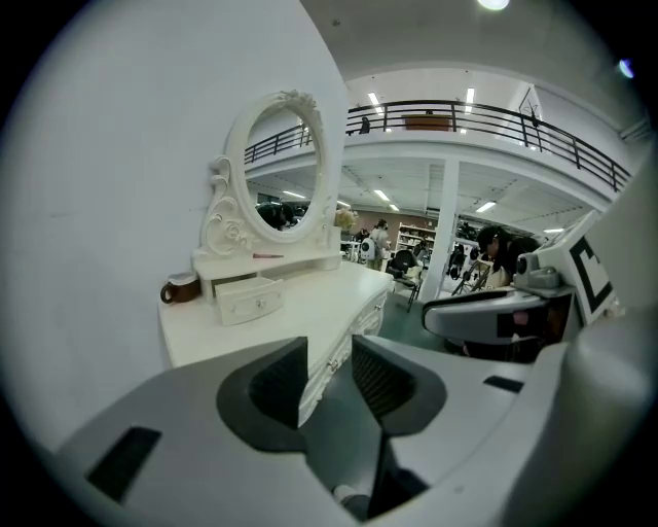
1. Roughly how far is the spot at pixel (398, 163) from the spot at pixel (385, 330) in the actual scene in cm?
302 centimetres
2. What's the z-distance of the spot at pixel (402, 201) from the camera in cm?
444 centimetres
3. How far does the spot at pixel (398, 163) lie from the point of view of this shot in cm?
260 centimetres
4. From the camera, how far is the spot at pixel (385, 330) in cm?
159 centimetres
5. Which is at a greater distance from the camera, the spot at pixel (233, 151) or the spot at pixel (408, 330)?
The spot at pixel (408, 330)
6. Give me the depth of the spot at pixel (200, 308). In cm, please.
33 centimetres
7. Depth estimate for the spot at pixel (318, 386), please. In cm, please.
31 centimetres
